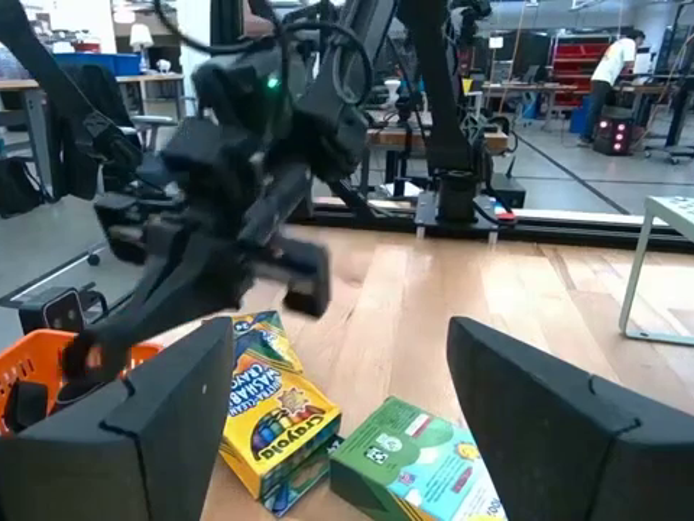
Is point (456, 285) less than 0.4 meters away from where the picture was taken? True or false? False.
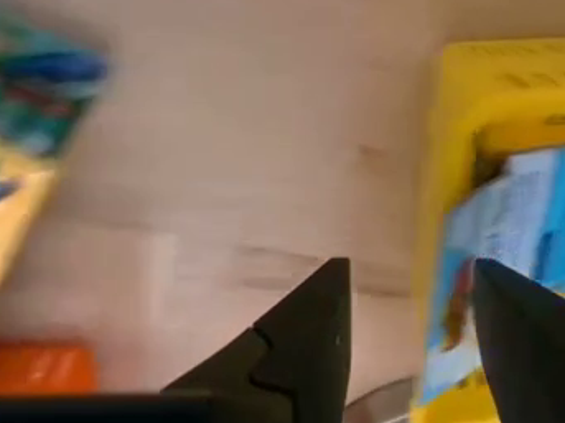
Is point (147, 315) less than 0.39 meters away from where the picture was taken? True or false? True.
